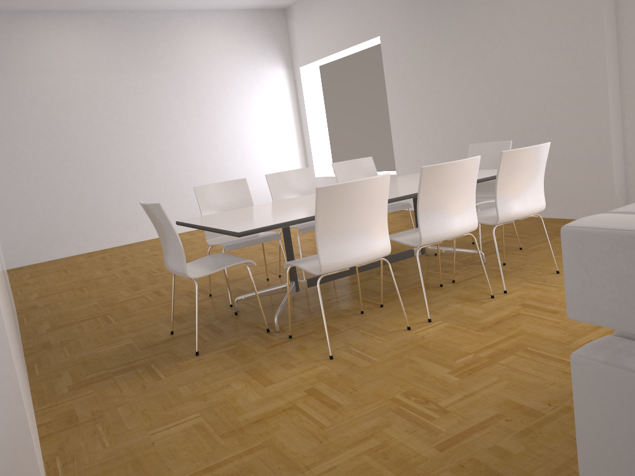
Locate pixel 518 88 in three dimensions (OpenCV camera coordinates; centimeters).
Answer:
(214, -147, 587)

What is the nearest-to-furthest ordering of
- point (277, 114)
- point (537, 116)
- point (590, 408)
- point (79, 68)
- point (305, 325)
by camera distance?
point (590, 408) < point (305, 325) < point (537, 116) < point (79, 68) < point (277, 114)

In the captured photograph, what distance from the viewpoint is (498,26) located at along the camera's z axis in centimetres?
592

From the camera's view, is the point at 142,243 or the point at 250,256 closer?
the point at 250,256

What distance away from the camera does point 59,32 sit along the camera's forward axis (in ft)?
25.9

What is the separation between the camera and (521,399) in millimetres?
2250

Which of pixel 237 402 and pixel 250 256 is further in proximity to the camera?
pixel 250 256

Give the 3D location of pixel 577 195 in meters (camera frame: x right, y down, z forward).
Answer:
(2.61, -0.31, 5.52)

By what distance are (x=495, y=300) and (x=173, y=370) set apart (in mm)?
2018

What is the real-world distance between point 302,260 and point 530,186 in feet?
5.38

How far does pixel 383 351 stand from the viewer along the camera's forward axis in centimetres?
294

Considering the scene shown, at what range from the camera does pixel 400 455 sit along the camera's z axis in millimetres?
1983

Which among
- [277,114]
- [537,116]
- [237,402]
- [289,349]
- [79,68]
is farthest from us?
[277,114]

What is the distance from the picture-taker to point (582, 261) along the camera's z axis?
4.56ft

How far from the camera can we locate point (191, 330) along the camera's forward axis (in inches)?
149

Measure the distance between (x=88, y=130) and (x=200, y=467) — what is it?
7.15 meters

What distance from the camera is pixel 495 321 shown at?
10.3ft

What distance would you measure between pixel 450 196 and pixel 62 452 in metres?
2.40

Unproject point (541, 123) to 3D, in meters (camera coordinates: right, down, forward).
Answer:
(2.32, -1.07, 5.71)

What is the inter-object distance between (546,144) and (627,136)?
210cm

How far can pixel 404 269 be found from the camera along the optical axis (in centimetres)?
458

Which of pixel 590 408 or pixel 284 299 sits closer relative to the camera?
pixel 590 408

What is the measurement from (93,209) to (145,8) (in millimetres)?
3160
